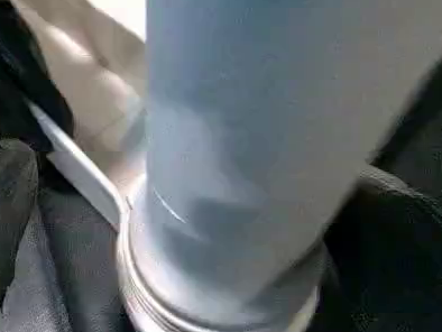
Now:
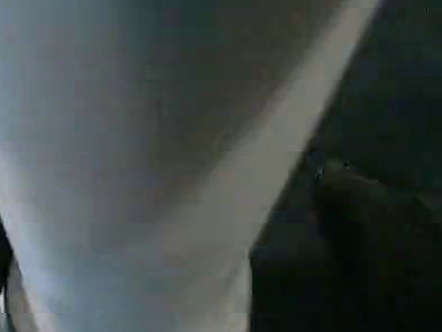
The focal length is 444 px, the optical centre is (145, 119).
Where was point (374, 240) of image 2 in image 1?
on the gripper
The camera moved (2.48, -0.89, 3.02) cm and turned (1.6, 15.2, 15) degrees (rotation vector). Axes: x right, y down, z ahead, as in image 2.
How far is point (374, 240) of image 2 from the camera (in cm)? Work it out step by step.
Same point in image 1: it moves with the camera, so can't triangulate
Depth ≈ 7.1 cm
